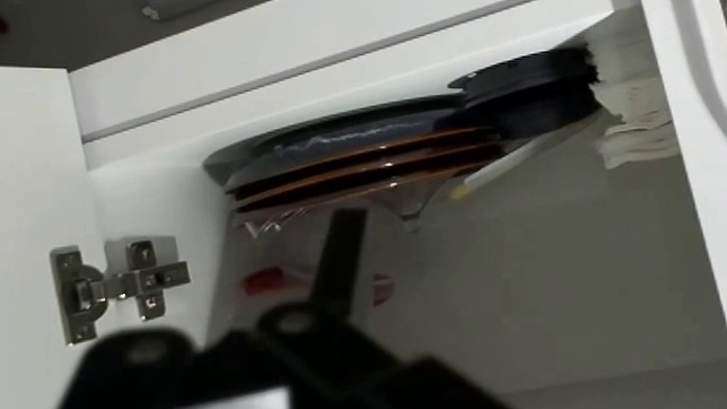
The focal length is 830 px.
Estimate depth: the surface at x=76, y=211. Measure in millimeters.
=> It's 576mm away.
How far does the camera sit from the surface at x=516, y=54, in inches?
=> Depth: 18.2in.
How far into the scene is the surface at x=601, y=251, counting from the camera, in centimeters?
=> 66.2cm from the camera.
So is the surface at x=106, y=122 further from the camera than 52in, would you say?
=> no
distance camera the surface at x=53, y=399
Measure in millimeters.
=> Its depth is about 558mm.
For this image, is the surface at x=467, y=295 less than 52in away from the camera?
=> yes
